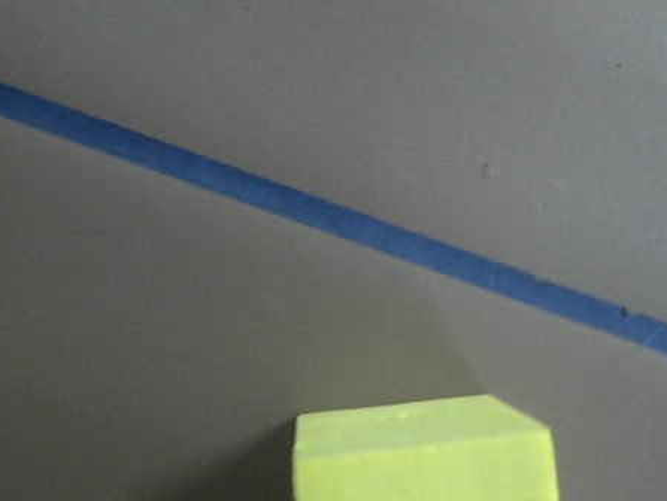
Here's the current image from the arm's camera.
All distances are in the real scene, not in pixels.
Operator: What distance is there between the spot at (x=576, y=336) and the spot at (x=430, y=108)?
Robot: 8.9 cm
Operator: Estimate the distance from the camera to the spot at (x=575, y=367).
Robot: Maybe 22.4 cm.
Operator: How far off is the spot at (x=430, y=108) from whoever took this picture?
Robot: Somewhere near 22.7 cm.
Operator: Report the point-to-point distance between the spot at (x=575, y=367) and the spot at (x=385, y=400).
Robot: approx 6.3 cm
Operator: Give me the depth of the spot at (x=576, y=336).
Robot: It's about 22.5 cm away.
Operator: Find the distance between the spot at (x=258, y=245) and the spot at (x=467, y=445).
Robot: It's about 9.5 cm.
Operator: What's the range from the camera to the spot at (x=230, y=218)?
Robot: Estimated at 22.3 cm.
Operator: Which lies at the greater depth: the spot at (x=258, y=245) or the spot at (x=467, y=445)?
Robot: The spot at (x=258, y=245) is the farther one.
